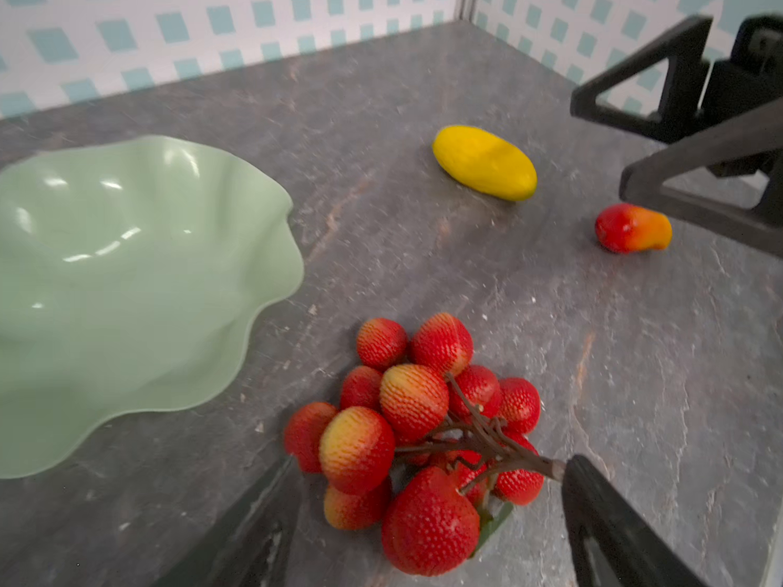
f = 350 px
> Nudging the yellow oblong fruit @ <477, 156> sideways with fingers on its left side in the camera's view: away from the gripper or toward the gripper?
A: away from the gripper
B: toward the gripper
A
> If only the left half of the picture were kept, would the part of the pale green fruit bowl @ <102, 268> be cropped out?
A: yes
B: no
B
